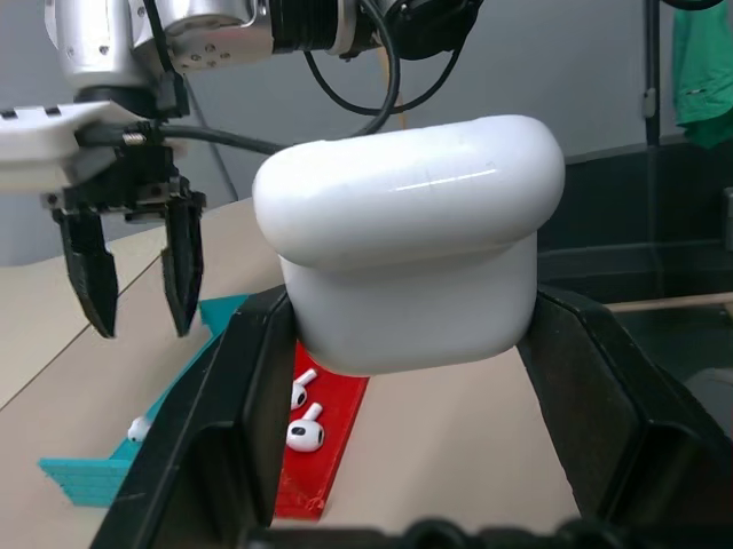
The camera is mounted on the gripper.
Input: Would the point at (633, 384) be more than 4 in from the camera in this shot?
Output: no
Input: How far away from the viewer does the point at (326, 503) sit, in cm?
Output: approx. 18.4 cm
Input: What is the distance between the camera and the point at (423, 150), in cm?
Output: approx. 6.9 cm
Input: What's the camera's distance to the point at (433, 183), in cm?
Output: approx. 6.8 cm
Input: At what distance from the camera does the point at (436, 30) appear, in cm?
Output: approx. 30.0 cm
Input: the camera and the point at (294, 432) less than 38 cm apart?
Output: yes
